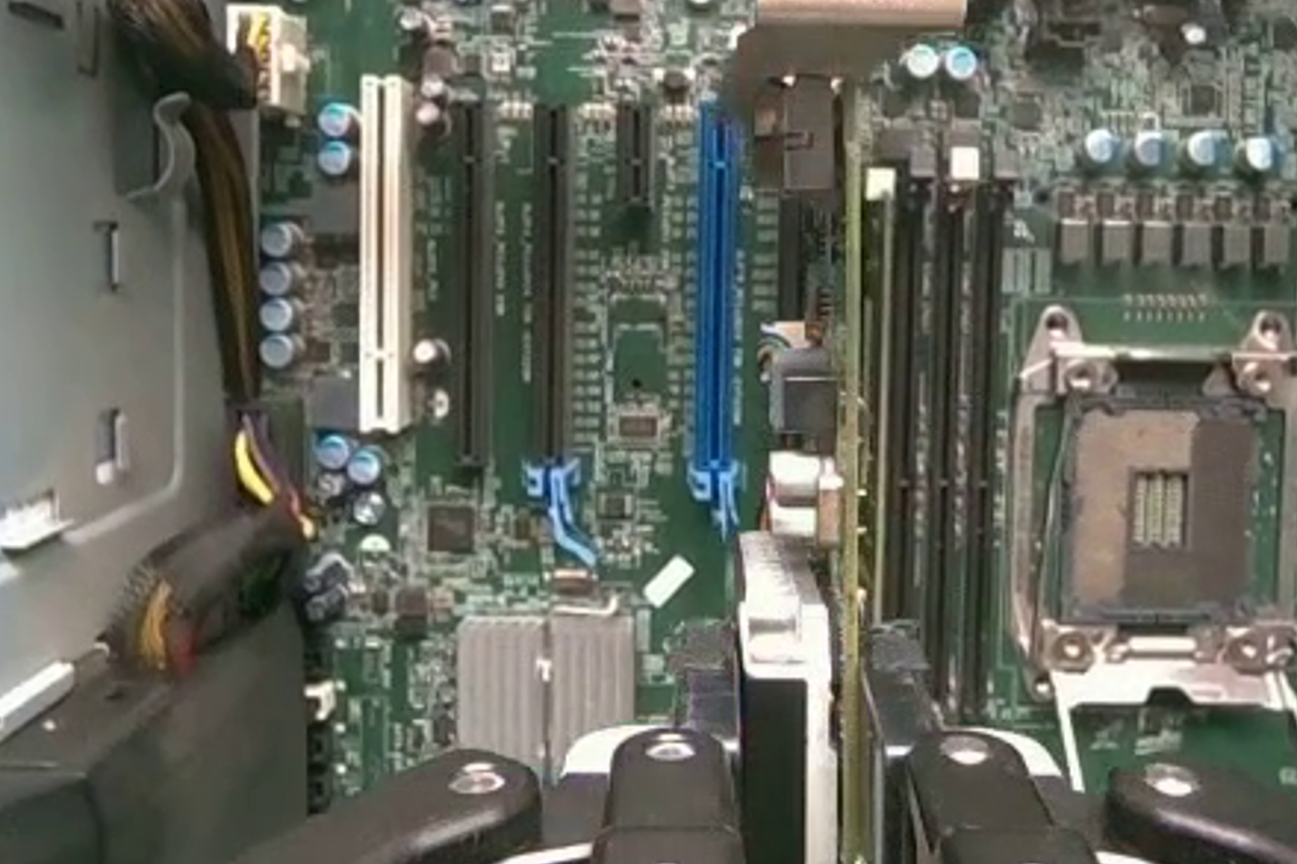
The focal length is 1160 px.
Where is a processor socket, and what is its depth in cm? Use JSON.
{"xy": [1162, 502], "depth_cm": 30.1}
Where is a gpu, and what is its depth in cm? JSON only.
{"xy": [791, 697], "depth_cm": 13.0}
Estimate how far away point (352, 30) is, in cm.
29.0
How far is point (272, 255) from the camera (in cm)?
28.8
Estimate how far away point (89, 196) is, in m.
0.23
